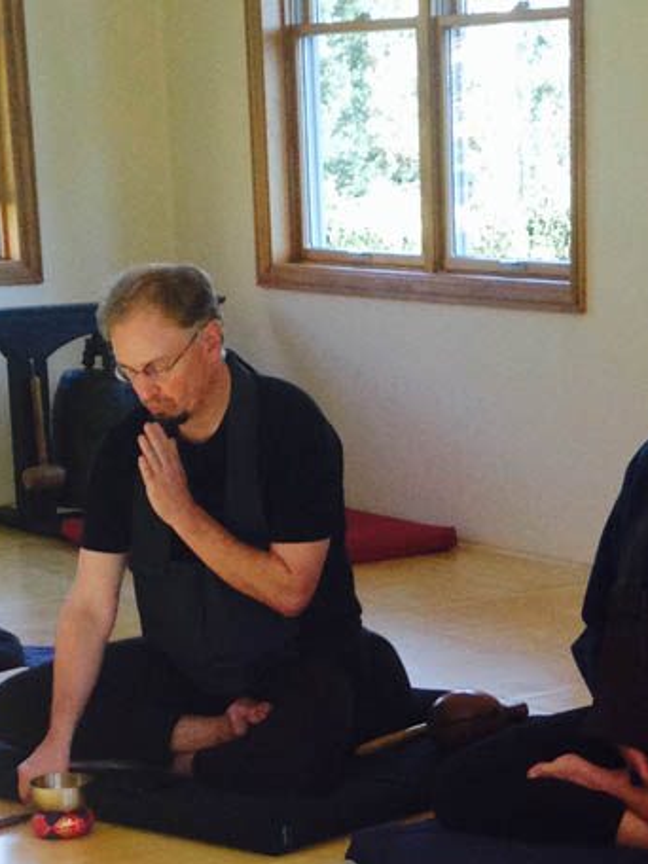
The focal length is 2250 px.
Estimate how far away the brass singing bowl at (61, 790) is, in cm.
369.9
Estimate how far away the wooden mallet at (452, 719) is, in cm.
387.5
